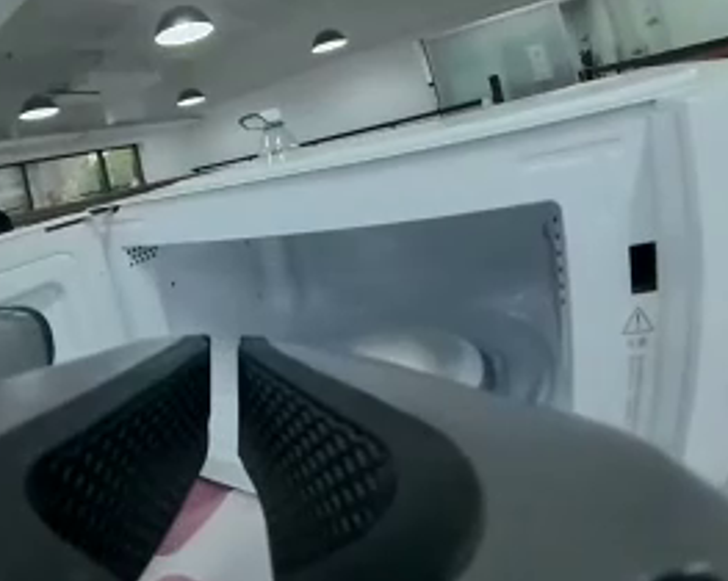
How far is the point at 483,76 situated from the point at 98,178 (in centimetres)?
474.9

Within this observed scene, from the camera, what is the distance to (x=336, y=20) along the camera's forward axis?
13.877 ft

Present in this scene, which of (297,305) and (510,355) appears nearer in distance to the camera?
(510,355)

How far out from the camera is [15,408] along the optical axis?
65mm

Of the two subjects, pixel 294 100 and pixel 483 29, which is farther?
pixel 294 100

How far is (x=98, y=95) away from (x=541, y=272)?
5.531 m

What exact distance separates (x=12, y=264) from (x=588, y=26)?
506.3 centimetres

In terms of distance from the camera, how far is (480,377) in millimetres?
373

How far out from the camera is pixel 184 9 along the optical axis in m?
2.408

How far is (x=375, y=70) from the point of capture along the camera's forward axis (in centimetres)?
450.1

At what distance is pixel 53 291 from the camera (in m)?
0.232

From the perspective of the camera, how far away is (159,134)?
15.350 feet

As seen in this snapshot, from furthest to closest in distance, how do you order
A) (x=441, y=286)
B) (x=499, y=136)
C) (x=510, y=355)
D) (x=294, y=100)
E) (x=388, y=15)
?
(x=294, y=100) → (x=388, y=15) → (x=441, y=286) → (x=510, y=355) → (x=499, y=136)

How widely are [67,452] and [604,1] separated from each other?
5153 mm

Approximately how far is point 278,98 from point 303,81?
1.352 feet

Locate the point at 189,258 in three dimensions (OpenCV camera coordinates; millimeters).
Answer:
(-155, -23, 362)

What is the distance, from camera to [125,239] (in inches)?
10.40

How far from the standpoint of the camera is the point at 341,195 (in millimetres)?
206

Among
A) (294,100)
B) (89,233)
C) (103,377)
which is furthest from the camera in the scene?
(294,100)

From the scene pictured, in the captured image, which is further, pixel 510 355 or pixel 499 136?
pixel 510 355

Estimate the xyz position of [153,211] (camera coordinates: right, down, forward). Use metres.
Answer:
(-0.134, -0.045, 0.245)

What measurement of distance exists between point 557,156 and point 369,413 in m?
0.139

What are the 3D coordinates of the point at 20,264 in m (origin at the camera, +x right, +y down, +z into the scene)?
(-0.208, -0.001, 0.208)
